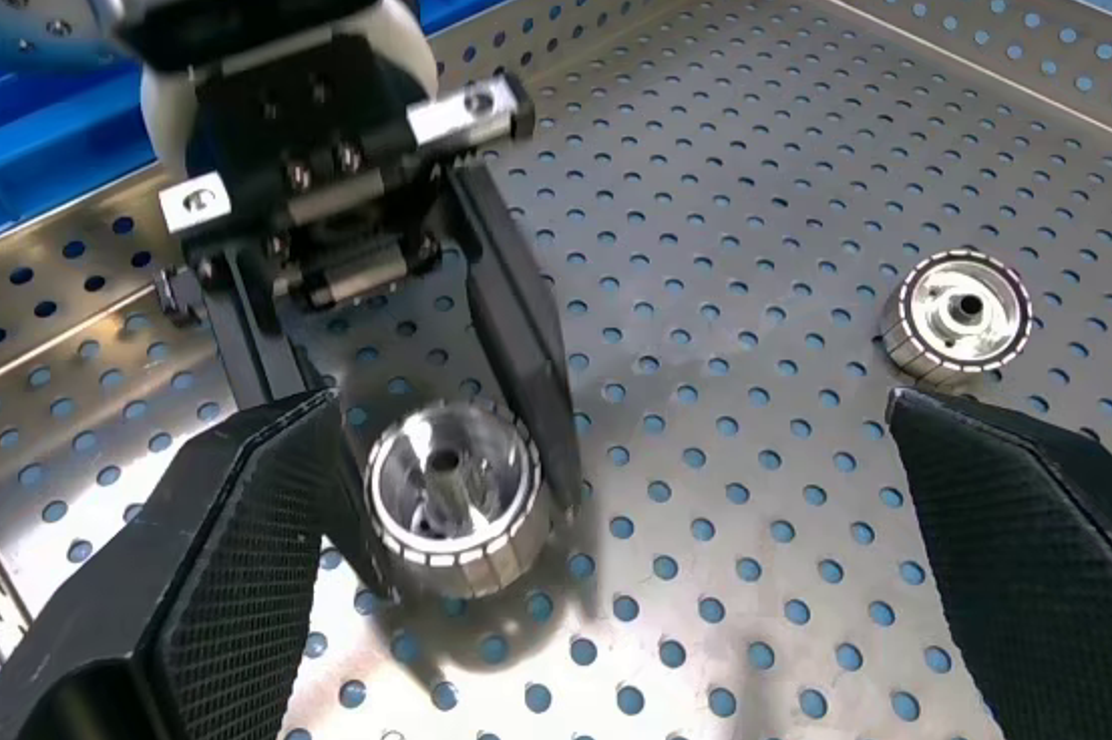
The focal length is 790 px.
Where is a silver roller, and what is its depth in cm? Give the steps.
Pixel: (960, 316)
Edge pixels: (932, 255), (975, 372)
Size in the image = sqrt((975 - 932)^2 + (372 - 255)^2) = 125 px
Real size: about 3.6 cm
Distance from the camera = focal length * real size / size in the image = 790 * 3.6 / 125 = 22.8 cm
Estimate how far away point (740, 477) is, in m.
0.22
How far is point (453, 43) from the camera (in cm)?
28.3
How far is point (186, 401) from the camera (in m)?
0.22
